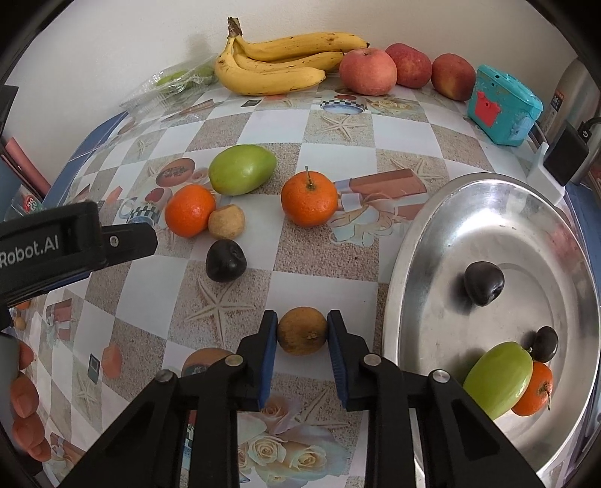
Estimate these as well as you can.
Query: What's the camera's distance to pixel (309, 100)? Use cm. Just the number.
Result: 22.5
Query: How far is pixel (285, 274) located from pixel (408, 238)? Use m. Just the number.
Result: 0.076
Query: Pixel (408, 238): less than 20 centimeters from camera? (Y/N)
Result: Y
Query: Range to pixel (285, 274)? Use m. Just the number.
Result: 0.145
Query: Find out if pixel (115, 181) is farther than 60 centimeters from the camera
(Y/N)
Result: N
